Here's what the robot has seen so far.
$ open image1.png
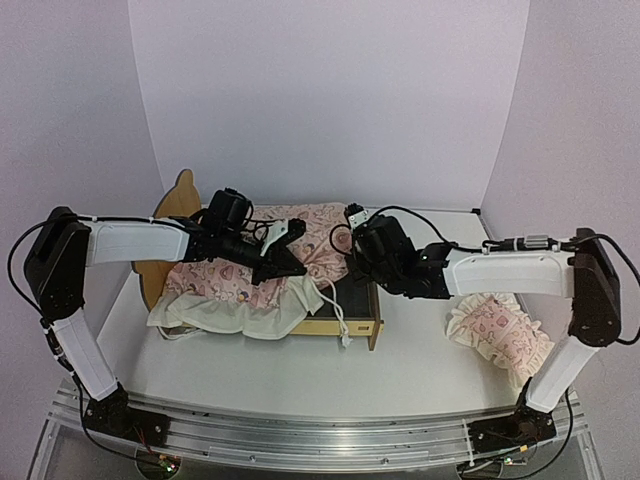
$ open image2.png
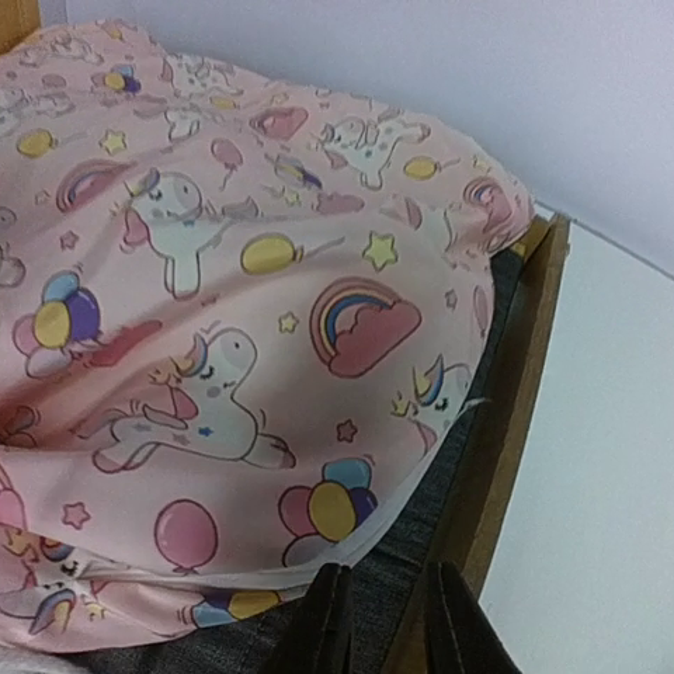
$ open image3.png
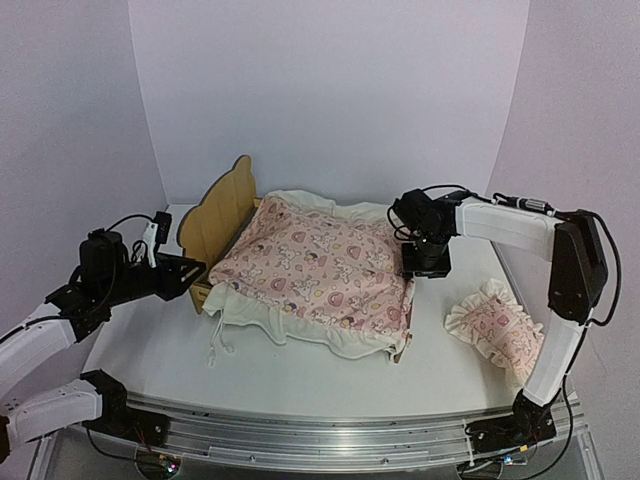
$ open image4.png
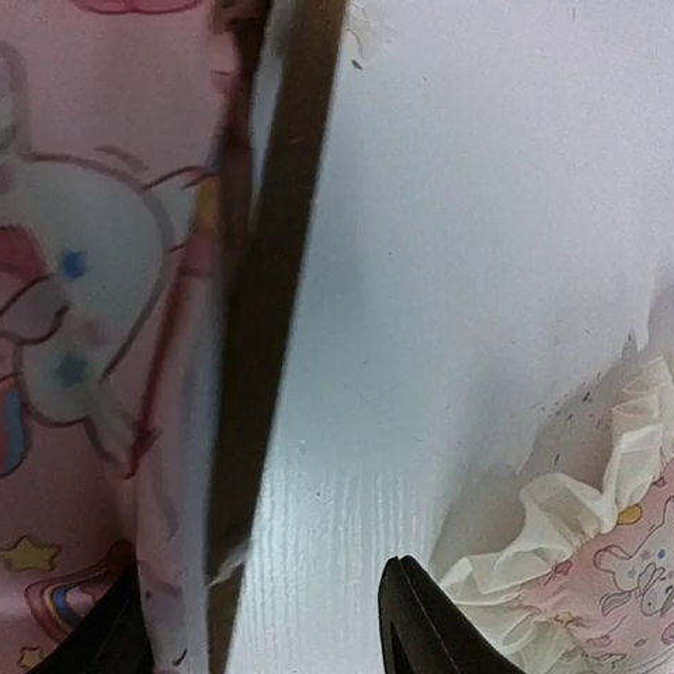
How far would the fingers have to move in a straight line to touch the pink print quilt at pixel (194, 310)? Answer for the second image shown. 3.7 inches
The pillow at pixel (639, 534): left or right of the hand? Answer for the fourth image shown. right
